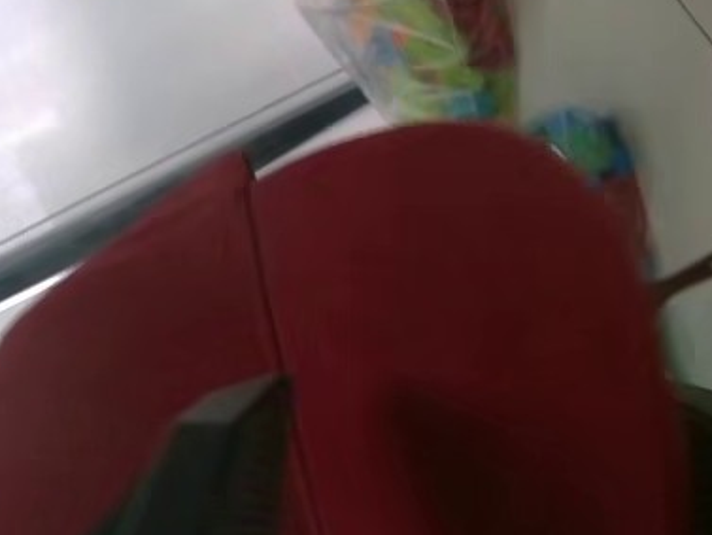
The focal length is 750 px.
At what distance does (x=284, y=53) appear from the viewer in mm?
902

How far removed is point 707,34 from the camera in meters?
0.28

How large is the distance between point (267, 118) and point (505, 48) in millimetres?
515

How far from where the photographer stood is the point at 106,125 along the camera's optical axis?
2.877 ft

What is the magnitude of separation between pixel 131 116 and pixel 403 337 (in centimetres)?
83.5

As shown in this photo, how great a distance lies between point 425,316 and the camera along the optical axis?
108 mm

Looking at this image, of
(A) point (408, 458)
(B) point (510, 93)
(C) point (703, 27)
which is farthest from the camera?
(B) point (510, 93)

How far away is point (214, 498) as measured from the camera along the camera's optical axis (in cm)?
7.0

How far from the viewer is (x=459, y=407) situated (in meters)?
0.10

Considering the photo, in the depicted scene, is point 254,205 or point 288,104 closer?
point 254,205

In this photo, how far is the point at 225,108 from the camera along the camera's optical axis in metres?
0.92

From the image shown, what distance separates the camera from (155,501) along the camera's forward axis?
2.67 inches

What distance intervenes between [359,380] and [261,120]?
2.918 feet

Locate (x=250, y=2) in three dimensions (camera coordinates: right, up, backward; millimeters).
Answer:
(-114, 285, -843)

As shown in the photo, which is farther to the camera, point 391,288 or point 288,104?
point 288,104

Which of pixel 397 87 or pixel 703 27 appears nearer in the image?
pixel 703 27

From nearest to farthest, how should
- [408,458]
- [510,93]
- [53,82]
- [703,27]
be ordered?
[408,458]
[703,27]
[510,93]
[53,82]

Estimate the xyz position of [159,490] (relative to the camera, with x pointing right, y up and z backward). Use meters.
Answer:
(-0.018, -0.021, -0.069)

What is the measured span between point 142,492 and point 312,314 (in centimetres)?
5.4

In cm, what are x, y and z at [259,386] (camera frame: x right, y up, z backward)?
(-1.2, -1.5, -9.4)

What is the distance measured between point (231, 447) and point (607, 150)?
13.66 inches

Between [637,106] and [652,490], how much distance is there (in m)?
0.33

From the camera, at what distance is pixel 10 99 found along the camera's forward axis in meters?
0.81
